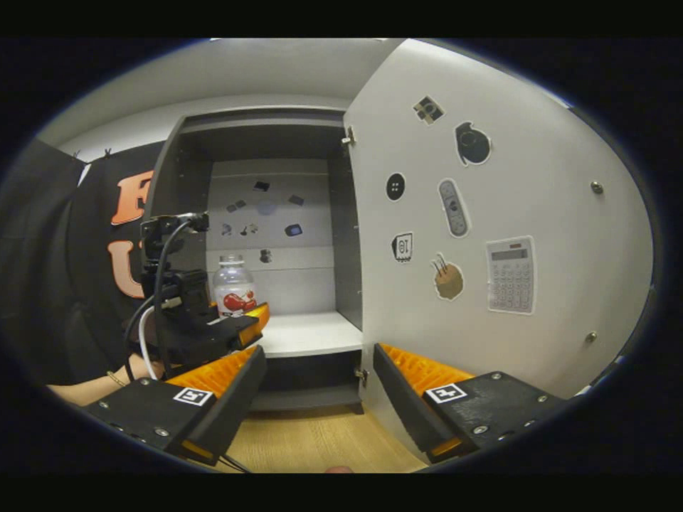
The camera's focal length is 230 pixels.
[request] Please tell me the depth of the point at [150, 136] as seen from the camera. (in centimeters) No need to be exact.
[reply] About 90 centimetres.
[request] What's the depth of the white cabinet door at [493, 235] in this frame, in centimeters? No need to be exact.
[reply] About 14 centimetres.
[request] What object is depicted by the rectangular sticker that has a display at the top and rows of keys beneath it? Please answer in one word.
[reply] Calculator
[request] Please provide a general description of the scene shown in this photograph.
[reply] An open cabinet with a dark frame stands on a light wooden surface, and a clear jar with red markings rests on its pale shelf. The white door is swung open to the right and bears several stickers, while black and orange gripper jaws extend into the foreground. At the left, a person's arm is partly visible beside a dark device with cables, in front of a black backdrop with orange lettering.
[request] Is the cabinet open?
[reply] Yes, it is open.
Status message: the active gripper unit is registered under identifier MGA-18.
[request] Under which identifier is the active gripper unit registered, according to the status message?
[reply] The active gripper unit is registered under the identifier MGA-18.
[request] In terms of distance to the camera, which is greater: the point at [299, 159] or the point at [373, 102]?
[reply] The point at [299, 159].
